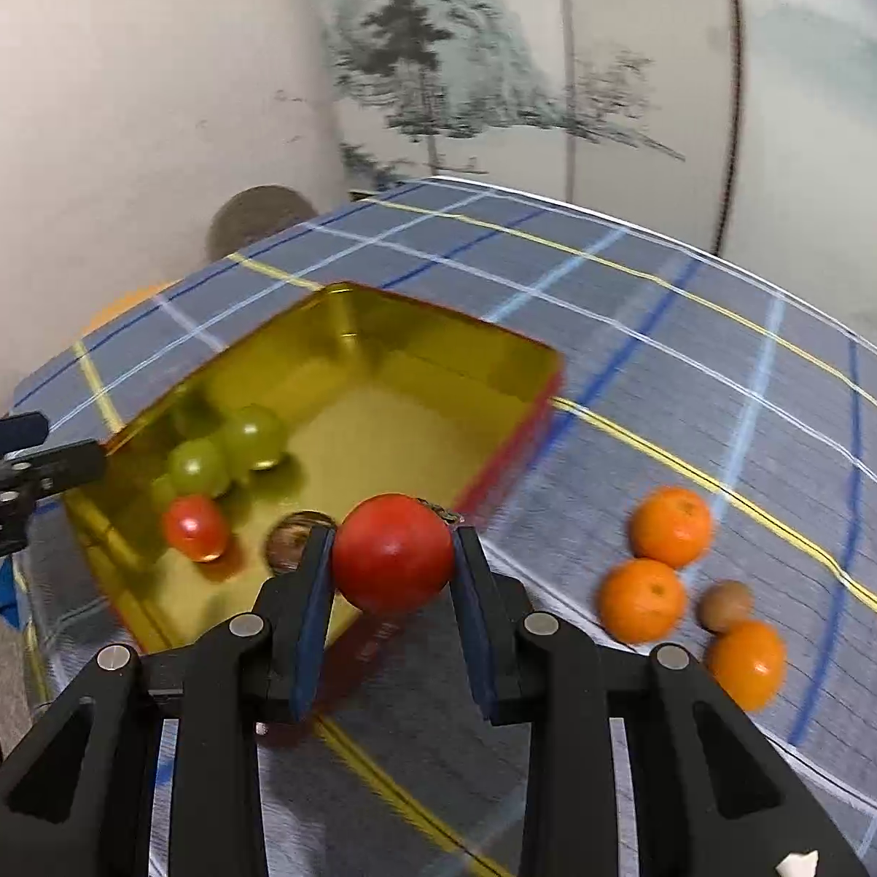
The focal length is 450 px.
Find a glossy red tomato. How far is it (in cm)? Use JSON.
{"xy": [394, 551], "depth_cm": 10.0}
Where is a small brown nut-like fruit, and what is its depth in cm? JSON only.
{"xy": [723, 606], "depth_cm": 14.1}
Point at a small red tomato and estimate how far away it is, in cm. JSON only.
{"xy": [195, 526], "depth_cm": 20.0}
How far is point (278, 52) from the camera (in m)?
1.209
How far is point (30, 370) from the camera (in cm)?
126.4
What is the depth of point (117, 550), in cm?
22.1
